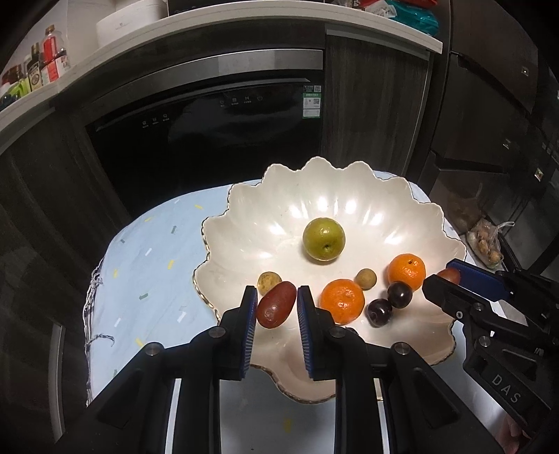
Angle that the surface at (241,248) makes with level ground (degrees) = 53
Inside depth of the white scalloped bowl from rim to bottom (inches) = 2.4
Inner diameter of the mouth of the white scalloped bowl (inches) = 10.4
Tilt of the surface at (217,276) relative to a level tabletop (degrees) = 58
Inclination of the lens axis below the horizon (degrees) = 47
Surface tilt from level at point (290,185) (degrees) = 46
